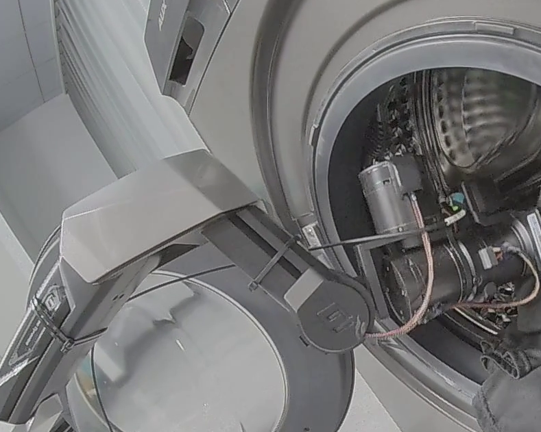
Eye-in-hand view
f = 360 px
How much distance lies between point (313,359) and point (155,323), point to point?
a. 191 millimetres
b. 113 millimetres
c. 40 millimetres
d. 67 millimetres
a. 191 millimetres
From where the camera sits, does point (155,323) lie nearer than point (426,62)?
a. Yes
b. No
b. No
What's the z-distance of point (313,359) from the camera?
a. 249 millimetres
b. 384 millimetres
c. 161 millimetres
b. 384 millimetres
